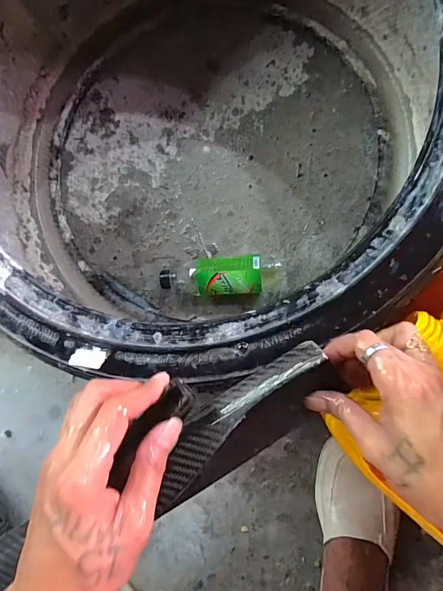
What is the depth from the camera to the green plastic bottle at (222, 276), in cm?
55.4
